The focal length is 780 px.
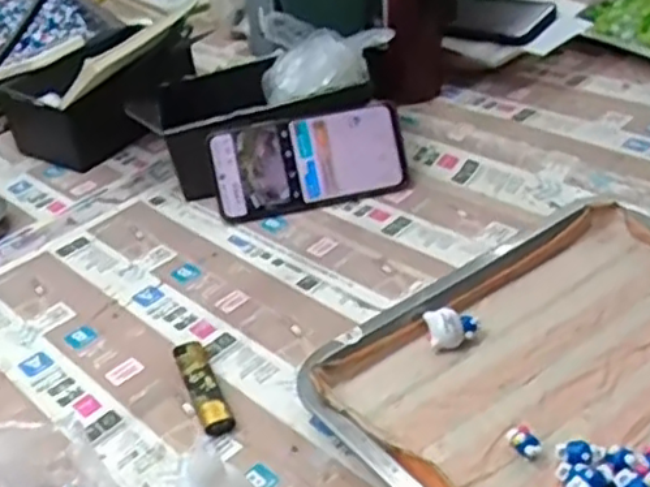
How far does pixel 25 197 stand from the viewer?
0.714 meters

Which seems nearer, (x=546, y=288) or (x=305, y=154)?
(x=546, y=288)

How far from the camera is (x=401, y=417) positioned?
1.528ft

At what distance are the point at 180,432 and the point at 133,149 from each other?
1.238 feet

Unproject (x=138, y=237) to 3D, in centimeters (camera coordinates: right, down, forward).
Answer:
(-15.6, -0.5, 65.2)

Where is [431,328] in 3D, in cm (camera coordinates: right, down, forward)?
(6.9, 5.5, 50.9)

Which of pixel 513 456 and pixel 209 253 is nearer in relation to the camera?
pixel 513 456

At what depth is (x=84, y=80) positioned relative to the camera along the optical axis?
0.647m

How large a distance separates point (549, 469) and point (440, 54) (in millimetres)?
440

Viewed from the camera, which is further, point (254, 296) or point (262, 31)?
point (262, 31)

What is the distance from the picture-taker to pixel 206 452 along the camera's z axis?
362mm

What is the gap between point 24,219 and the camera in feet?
2.239

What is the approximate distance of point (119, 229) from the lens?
2.171 ft

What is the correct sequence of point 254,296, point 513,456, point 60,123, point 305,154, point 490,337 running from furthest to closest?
point 60,123 > point 305,154 > point 254,296 > point 490,337 > point 513,456

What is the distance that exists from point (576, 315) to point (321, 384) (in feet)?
0.603

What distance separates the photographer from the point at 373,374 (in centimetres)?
49.5

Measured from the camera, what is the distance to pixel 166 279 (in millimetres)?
603

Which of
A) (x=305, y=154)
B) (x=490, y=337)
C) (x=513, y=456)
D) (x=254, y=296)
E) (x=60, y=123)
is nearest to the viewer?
(x=513, y=456)

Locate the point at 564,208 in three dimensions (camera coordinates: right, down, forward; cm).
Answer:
(18.7, -2.7, 61.9)

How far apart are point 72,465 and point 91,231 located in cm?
29.4

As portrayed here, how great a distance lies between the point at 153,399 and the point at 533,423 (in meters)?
0.234

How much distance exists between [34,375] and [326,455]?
0.212m

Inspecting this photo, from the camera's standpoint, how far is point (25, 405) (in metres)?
0.502
